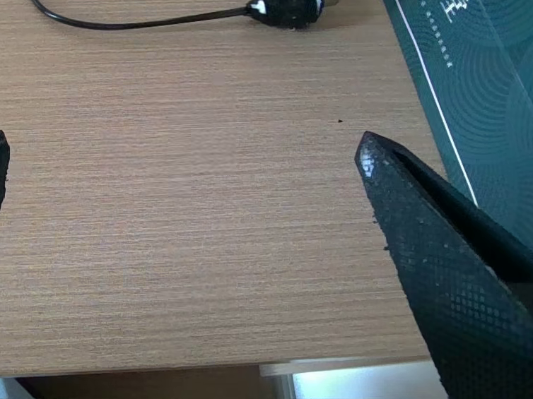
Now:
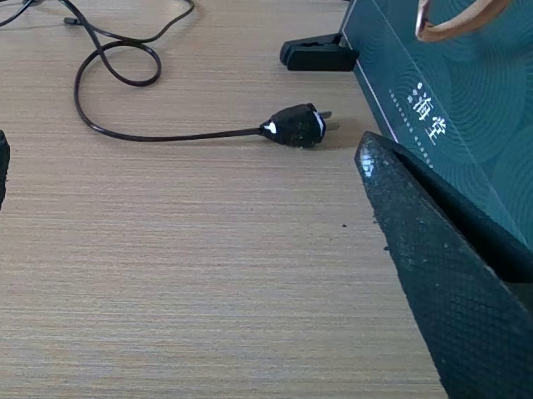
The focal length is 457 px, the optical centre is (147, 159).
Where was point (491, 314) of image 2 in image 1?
on the gripper
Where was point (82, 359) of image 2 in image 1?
[55, 288]
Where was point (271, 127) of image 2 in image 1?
[260, 6]
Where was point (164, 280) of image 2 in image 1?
[140, 194]
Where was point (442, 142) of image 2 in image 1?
[461, 19]
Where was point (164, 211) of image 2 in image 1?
[137, 114]
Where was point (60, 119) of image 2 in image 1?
[7, 6]
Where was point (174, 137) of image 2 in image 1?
[145, 22]
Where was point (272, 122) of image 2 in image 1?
out of view
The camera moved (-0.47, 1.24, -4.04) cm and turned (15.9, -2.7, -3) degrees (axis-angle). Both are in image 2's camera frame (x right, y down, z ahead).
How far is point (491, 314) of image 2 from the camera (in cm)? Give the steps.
Same point in image 1: it moves with the camera, so can't triangulate
Estimated depth: about 7.2 cm
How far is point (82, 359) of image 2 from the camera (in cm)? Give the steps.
Same point in image 1: (55, 288)
Lens distortion: small
With the camera's turn undone = (55, 288) rotated by (-15.9, 2.7, 3) degrees = (56, 433)
Parallax in y = 433 - 359 = 74 px
Pixels from centre = 433 - 159 = 274 px
Depth = (focal length * move down - pixels from centre * move ahead) / parallax = (457 * 1.24 - 274 * (-4.04)) / 74 = (566.68 - (-1106.96)) / 74 = 1673.64 / 74 = 22.6 cm
